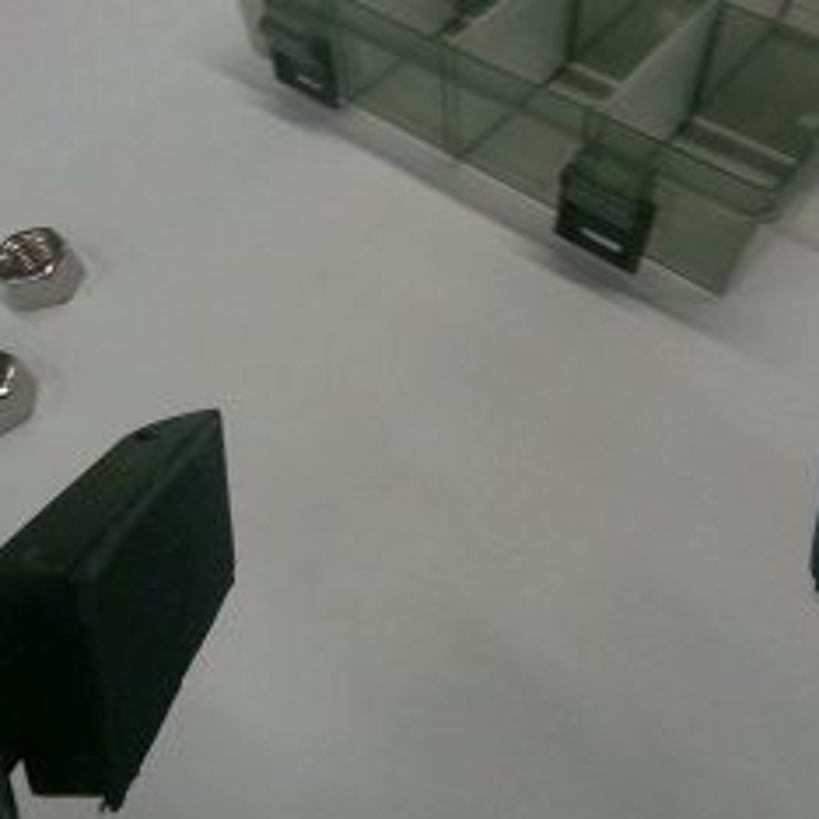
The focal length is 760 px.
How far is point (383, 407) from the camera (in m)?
0.199
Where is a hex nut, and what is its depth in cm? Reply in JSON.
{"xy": [36, 264], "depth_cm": 21.5}
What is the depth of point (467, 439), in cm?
19.3
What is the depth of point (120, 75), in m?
0.275
